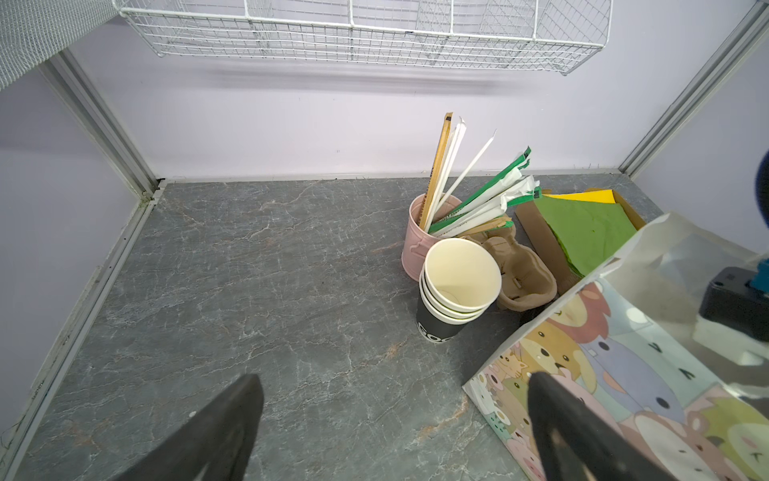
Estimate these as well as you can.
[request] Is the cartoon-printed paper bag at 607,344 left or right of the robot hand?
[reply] right
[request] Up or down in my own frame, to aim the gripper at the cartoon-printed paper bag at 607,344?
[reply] down
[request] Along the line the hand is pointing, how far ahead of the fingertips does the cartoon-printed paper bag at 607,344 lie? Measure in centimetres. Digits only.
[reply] 5.9
